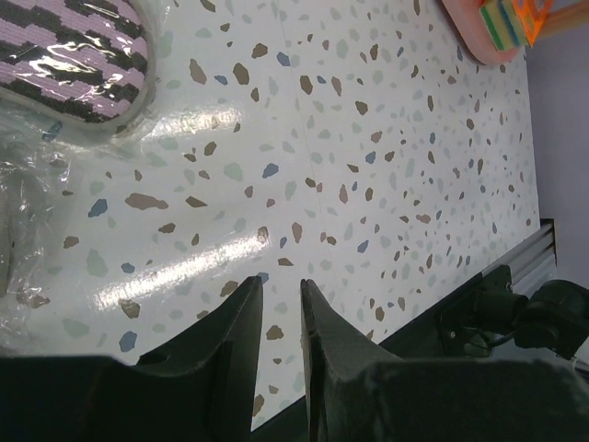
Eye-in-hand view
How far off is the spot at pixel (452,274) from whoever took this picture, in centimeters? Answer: Seen from the camera, the spot at pixel (452,274) lies at a depth of 51.9 centimeters.
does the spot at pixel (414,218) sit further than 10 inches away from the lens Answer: Yes.
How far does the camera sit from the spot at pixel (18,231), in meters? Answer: From where the picture was taken, the spot at pixel (18,231) is about 0.232 meters away.
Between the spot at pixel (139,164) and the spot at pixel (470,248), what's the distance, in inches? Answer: The Euclidean distance from the spot at pixel (139,164) to the spot at pixel (470,248) measures 18.7 inches.
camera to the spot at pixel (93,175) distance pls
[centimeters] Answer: The distance from the camera to the spot at pixel (93,175) is 25.5 centimeters.
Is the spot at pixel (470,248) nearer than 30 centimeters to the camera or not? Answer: No.
